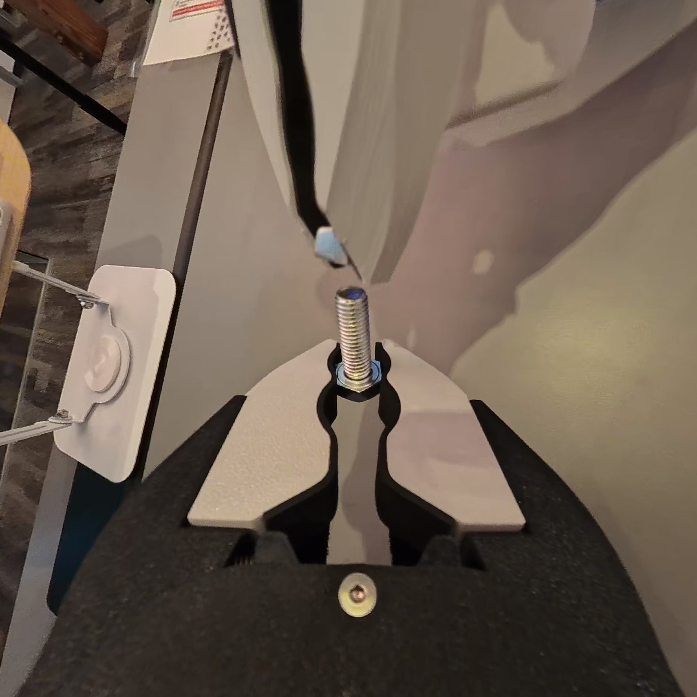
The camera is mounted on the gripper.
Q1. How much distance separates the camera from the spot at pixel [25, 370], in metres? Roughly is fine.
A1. 2.14 metres.

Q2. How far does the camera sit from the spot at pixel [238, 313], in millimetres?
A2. 304 millimetres.

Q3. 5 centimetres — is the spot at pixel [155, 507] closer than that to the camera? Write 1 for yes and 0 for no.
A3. 0

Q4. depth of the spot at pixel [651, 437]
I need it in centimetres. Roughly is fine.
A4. 16 centimetres.

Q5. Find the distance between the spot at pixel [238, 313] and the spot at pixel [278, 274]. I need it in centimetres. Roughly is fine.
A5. 5 centimetres.

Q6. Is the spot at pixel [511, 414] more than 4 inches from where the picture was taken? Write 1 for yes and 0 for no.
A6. 1

